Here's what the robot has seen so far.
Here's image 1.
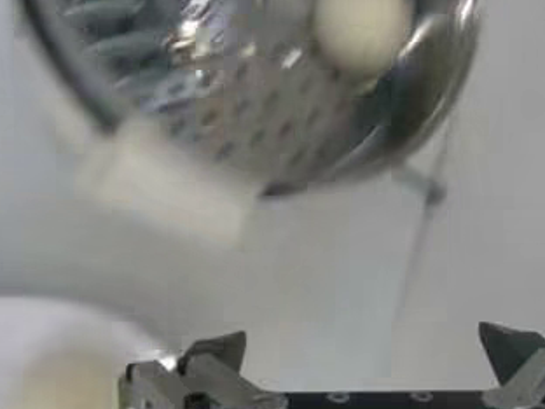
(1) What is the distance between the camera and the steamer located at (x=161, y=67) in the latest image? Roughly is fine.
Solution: 369mm, roughly.
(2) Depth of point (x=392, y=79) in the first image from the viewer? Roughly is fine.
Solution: It's roughly 424mm from the lens.
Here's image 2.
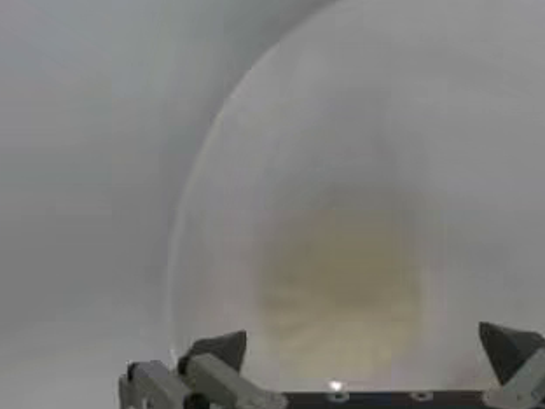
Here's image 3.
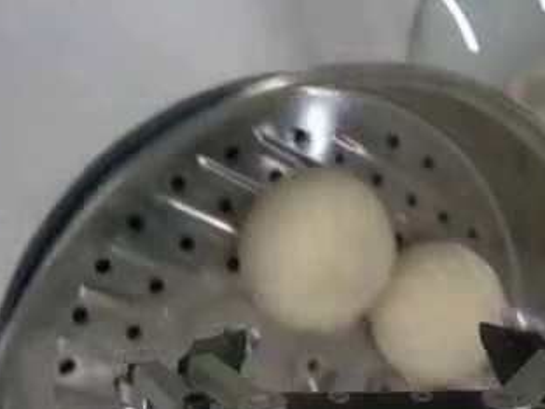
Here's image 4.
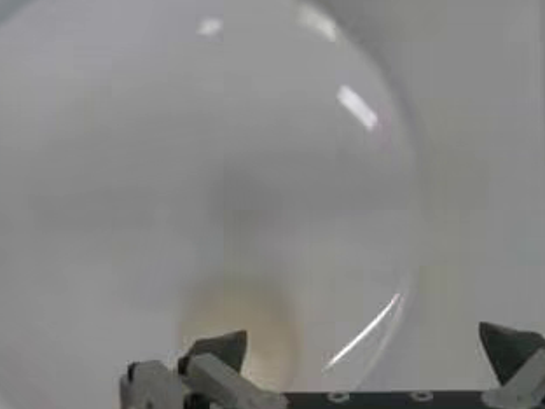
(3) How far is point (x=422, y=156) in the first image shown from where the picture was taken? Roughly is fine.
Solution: About 653mm from the camera.
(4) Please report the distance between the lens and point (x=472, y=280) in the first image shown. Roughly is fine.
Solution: 567mm, roughly.
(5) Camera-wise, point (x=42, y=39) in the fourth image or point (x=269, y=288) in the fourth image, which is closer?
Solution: point (x=42, y=39) in the fourth image
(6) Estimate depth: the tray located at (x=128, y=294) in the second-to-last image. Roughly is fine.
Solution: 264mm from the camera.
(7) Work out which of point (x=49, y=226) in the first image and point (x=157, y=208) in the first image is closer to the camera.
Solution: Pretty sure it's point (x=157, y=208) in the first image.
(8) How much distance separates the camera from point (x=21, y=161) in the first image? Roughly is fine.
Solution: The camera is 474mm from point (x=21, y=161) in the first image.
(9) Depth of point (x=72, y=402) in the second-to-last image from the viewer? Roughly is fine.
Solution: Close to 263mm.
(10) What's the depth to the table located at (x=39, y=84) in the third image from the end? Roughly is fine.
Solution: Depth: 285mm.
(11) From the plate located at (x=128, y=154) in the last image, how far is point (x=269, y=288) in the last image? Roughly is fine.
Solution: Around 133mm, point to point.
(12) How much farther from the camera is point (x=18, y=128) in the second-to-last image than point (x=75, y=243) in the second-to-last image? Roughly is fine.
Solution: That's about 142mm.
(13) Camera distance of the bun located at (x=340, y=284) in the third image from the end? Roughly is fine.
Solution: Looks like 300mm.
